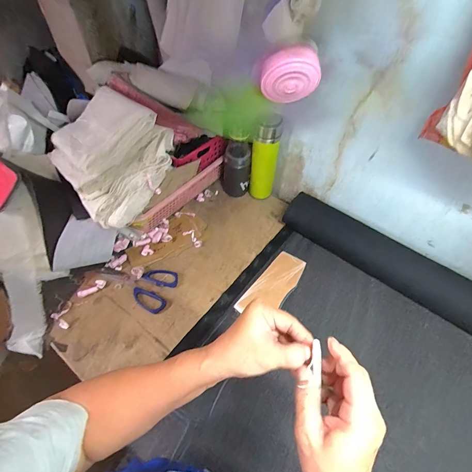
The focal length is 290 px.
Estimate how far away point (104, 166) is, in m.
0.542
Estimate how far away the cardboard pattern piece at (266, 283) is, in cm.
64.8
